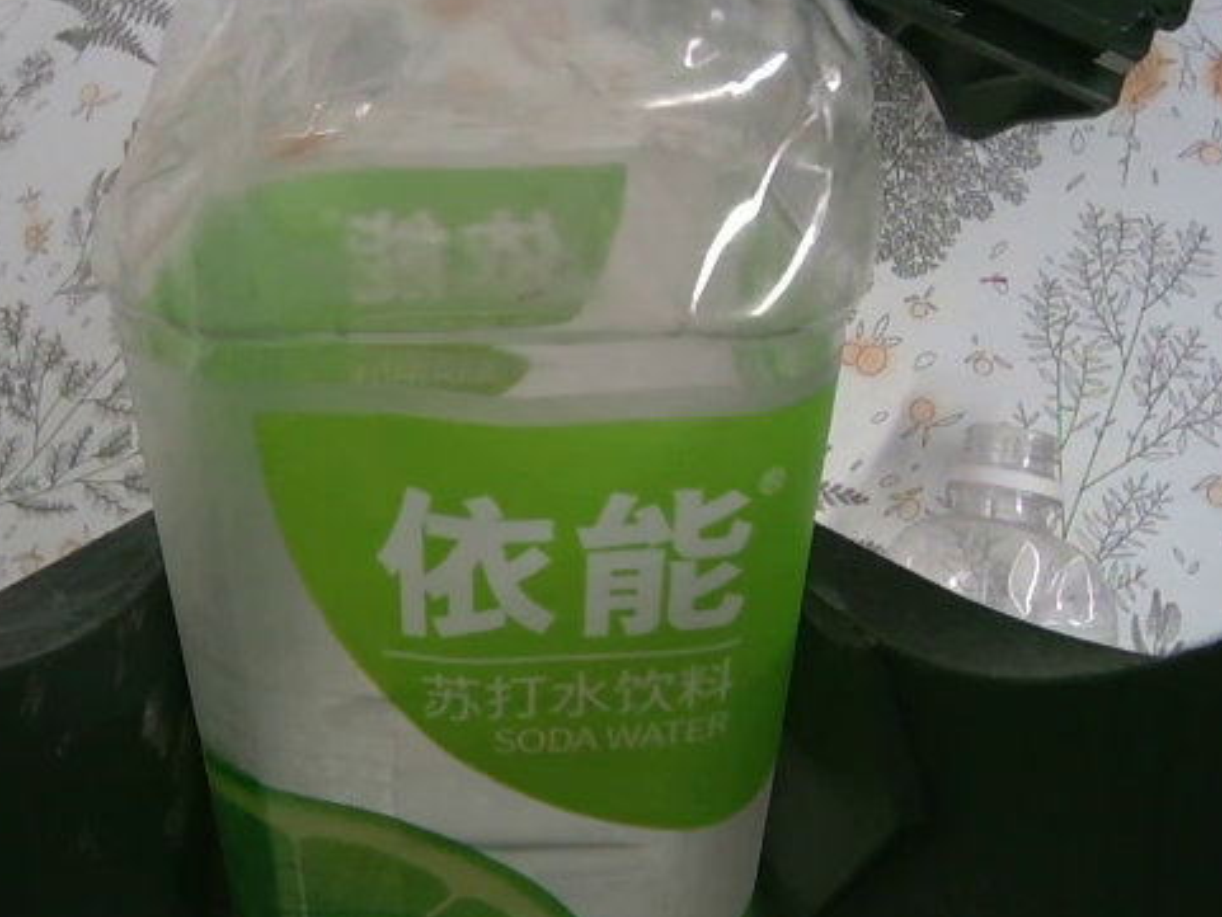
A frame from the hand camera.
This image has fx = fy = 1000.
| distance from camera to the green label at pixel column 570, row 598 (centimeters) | 6.8 |
